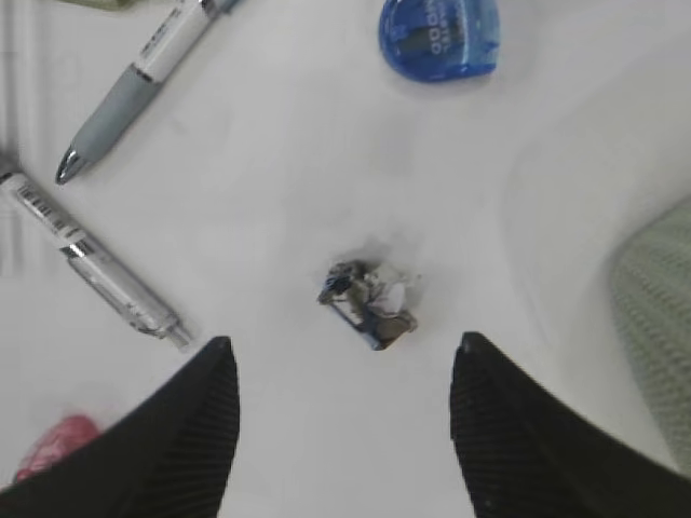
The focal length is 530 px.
Question: How far must the fingertips go to be at the crumpled paper scrap seen at (369, 299)? Reply in plain English.
Answer: approx 7.8 cm

